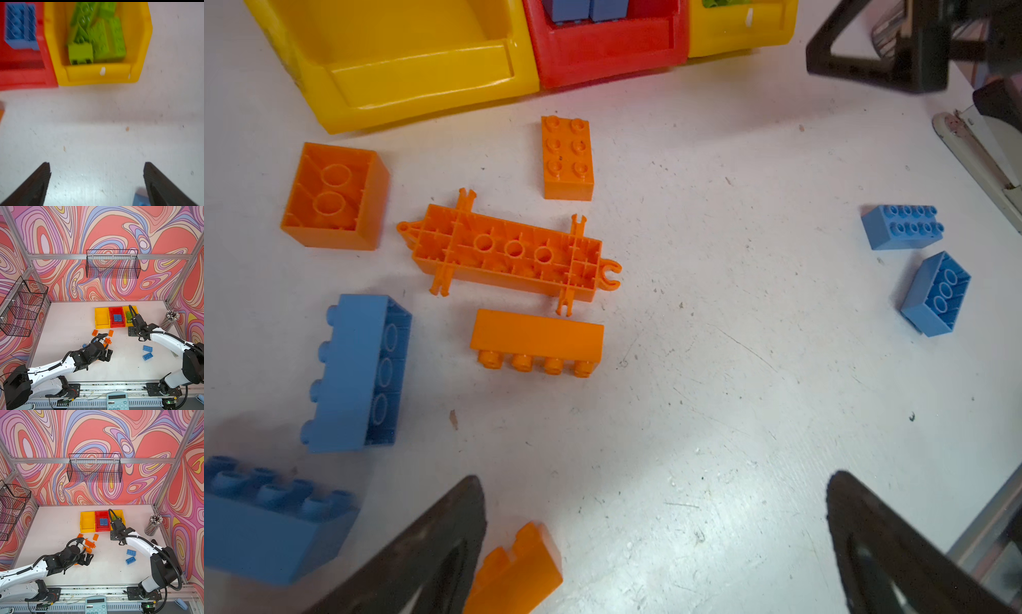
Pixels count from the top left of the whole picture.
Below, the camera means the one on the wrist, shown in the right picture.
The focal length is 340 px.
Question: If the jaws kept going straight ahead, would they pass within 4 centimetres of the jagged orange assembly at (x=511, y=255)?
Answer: no

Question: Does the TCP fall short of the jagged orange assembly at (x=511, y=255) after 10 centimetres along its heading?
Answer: yes

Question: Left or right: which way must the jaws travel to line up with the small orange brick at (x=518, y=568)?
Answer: Should be left.

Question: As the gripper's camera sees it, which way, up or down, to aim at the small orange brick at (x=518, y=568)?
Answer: Down in the wrist-cam view.

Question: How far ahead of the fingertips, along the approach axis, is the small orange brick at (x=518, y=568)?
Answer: About 2.2 centimetres along the axis.

